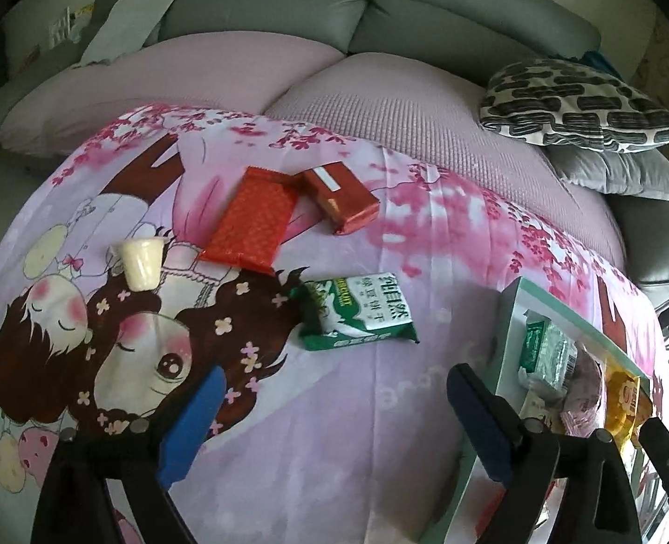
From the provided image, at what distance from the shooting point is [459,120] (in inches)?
15.78

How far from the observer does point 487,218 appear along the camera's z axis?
0.935 feet

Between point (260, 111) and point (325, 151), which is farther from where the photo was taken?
point (260, 111)

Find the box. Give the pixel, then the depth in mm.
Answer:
(513, 302), 199 mm

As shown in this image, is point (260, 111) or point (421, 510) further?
point (260, 111)

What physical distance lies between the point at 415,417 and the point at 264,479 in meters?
0.109

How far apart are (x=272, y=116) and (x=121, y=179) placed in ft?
0.803

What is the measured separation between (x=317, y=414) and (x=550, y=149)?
1.891ft

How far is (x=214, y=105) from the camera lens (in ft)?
1.264

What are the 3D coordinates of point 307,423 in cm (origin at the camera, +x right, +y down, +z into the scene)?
(-1.7, 9.5, 16.3)

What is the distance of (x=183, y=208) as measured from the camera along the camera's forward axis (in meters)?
0.228

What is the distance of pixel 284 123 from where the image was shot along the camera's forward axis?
1.100ft

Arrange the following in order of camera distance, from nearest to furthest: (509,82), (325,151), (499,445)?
(499,445)
(325,151)
(509,82)

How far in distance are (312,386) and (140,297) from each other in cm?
14.9

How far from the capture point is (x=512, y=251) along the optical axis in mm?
267

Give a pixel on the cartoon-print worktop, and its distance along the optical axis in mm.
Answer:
(336, 433), 162 mm

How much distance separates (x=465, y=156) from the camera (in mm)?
357

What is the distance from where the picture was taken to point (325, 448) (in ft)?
0.512

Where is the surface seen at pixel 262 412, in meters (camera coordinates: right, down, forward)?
(-0.046, 0.089, 0.163)
